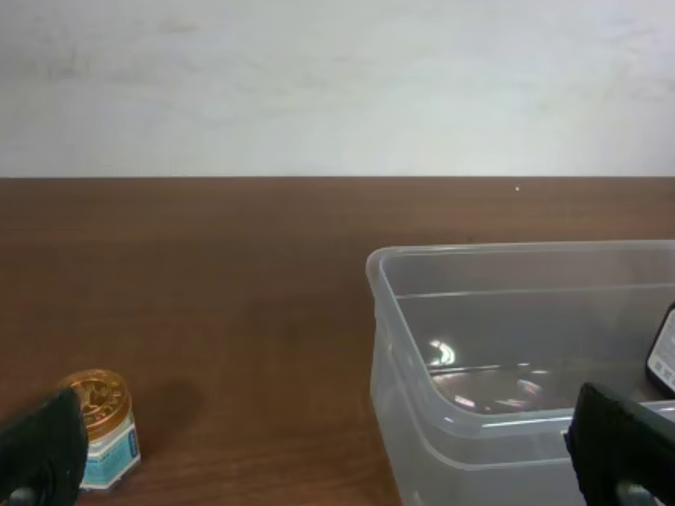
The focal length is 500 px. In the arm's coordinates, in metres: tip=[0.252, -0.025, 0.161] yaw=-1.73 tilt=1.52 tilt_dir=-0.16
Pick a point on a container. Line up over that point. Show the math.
Container: pixel (101, 418)
Where the gripper would land: below the picture
Gap right in the picture: about -0.101 m
Gap up in the picture: about 0.099 m
Picture right, in the arm's axes = (cos(yaw), sin(yaw)) = (cos(-1.73), sin(-1.73)) = (-0.159, -0.987)
Picture up, in the arm's axes = (-sin(yaw), cos(yaw)) = (0.987, -0.159)
Move = gap right * picture right + gap up * picture up = -0.101 * (-0.159, -0.987) + 0.099 * (0.987, -0.159) = (0.114, 0.084) m
New position = tip + move = (0.252, -0.025) + (0.114, 0.084) = (0.366, 0.059) m
Distance to move = sqrt(0.114^2 + 0.084^2) = 0.142 m
Lined up before the move (within 0.02 m)? 0.142 >= 0.02, so no
